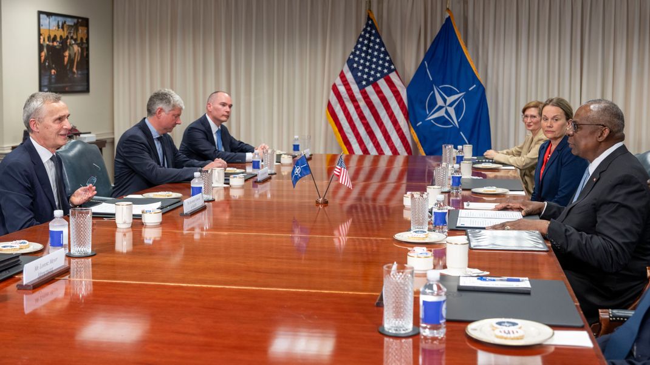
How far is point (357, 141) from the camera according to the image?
27.4ft

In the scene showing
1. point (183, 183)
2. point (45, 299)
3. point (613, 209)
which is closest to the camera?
point (45, 299)

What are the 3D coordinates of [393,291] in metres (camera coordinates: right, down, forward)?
(0.17, 0.27, 1.82)

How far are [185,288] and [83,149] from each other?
3.18m

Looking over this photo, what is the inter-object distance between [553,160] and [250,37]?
4.84 metres

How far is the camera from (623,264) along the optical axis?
115 inches

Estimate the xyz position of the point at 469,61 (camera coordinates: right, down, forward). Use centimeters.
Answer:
(158, -132, 805)

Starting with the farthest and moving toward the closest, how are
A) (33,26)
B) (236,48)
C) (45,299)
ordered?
(236,48)
(33,26)
(45,299)

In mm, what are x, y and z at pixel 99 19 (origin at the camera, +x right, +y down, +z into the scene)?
(-2583, -1879, 8453)

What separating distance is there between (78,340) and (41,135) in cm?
239

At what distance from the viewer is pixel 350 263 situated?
2.61 m

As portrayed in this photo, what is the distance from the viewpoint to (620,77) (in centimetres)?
796

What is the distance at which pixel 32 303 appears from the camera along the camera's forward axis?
82.1 inches

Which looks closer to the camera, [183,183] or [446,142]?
[183,183]

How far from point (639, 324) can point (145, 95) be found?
24.7 feet

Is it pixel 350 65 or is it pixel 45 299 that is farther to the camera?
pixel 350 65

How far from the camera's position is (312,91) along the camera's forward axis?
8617 mm

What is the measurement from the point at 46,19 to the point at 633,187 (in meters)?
6.08

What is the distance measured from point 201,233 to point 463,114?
5.47 meters

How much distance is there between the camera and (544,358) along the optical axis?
1.66 metres

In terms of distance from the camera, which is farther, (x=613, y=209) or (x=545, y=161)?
(x=545, y=161)

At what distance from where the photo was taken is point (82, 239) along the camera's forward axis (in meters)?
2.66

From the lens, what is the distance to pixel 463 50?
8047mm
